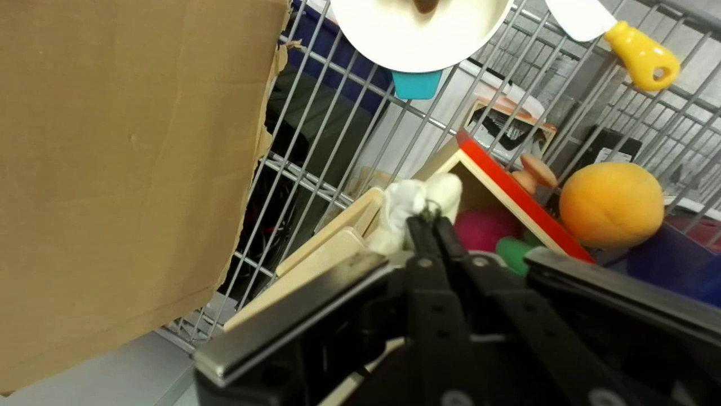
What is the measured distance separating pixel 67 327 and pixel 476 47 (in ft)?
1.258

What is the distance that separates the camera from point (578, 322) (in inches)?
4.42

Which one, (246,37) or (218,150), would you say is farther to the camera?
(218,150)

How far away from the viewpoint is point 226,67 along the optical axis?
12.84 inches

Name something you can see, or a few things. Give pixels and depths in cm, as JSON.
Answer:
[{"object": "cardboard box", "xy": [129, 140], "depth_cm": 28.4}]

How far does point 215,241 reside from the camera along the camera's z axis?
44.0cm

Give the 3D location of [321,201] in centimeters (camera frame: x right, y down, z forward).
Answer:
(-4.6, -0.1, 49.7)

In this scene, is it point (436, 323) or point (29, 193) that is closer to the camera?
point (436, 323)

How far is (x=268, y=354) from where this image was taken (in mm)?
88

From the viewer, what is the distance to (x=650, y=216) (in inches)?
11.25

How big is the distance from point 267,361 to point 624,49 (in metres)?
0.324

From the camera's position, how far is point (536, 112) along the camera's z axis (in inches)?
27.91

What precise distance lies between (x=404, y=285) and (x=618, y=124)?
2.920 ft

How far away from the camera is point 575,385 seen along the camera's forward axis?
0.072 meters

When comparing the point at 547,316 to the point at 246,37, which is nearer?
the point at 547,316

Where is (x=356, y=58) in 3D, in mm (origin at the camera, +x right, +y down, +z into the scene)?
(-2, -128, 368)

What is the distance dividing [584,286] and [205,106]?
0.984ft

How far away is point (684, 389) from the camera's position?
0.089 metres
